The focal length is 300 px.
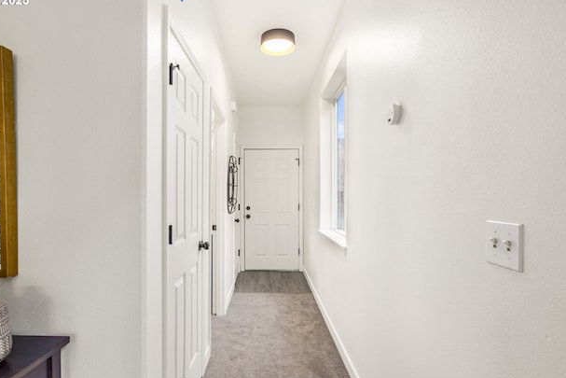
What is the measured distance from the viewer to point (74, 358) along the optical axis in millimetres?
1100

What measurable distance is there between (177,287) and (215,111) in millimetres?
1705

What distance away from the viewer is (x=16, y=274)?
1.11m

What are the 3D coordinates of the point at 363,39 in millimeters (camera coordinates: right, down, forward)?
(479, -891, 1796)

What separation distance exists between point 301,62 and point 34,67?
2.59m

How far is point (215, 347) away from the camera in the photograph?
2.37 m

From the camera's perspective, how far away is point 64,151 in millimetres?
1121

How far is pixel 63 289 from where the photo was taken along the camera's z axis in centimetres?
111

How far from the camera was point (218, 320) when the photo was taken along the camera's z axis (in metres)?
2.86

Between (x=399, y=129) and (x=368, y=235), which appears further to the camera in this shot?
(x=368, y=235)

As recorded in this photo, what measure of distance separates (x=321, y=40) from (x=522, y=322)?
2.74 m

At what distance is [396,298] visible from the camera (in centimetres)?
131

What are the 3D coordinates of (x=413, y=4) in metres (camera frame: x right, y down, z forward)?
(0.50, -0.71, 1.16)

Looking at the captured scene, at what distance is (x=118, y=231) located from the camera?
111 cm

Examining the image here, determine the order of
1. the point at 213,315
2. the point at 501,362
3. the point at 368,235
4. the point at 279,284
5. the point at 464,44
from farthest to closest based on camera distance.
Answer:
the point at 279,284 > the point at 213,315 > the point at 368,235 > the point at 464,44 > the point at 501,362

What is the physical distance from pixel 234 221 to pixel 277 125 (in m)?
1.72

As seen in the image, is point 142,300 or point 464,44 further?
point 142,300

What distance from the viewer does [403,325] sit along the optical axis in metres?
1.24

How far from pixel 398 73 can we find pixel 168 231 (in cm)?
121

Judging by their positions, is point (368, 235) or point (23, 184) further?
point (368, 235)

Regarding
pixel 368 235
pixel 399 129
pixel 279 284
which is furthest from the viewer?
pixel 279 284

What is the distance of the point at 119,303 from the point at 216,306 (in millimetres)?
2001

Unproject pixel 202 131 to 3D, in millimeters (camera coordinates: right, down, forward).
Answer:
(-537, -386, 2010)
